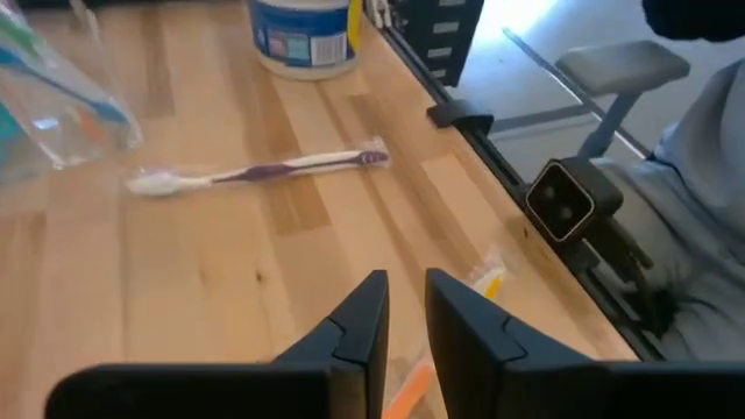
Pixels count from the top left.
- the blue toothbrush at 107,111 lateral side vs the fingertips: left
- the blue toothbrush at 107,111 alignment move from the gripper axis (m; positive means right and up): -0.210, 0.032
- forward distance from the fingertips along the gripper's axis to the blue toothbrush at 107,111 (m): 0.190
